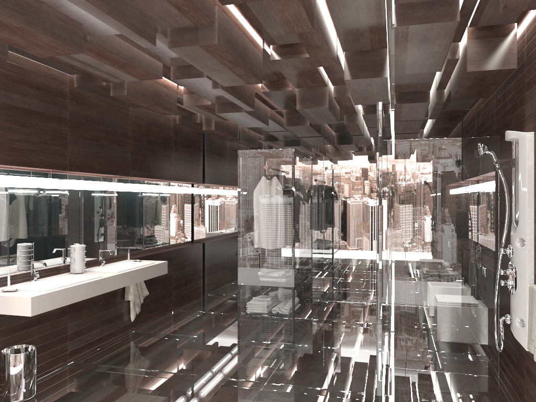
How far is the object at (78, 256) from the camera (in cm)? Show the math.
Opposite edges: (77, 243), (77, 273)
Actual size ≈ 27.2 cm
Size in pixels = 273 − 243 = 30 px
Focal length ≈ 460 px
Depth = focal length × actual size / size in pixels = 460 × 27.2 / 30 = 417.1 cm
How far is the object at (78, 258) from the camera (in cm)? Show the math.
Opposite edges: (77, 243), (77, 273)
Actual size ≈ 27.1 cm
Size in pixels = 273 − 243 = 30 px
Depth = focal length × actual size / size in pixels = 460 × 27.1 / 30 = 415.5 cm
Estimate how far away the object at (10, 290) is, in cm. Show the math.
Opposite edges: (1, 290), (17, 290)
Actual size ≈ 11.5 cm
Size in pixels = 17 − 1 = 16 px
Depth = focal length × actual size / size in pixels = 460 × 11.5 / 16 = 330.6 cm
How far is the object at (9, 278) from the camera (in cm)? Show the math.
Opposite edges: (9, 269), (9, 288)
Actual size ≈ 14.1 cm
Size in pixels = 288 − 269 = 19 px
Depth = focal length × actual size / size in pixels = 460 × 14.1 / 19 = 341.4 cm
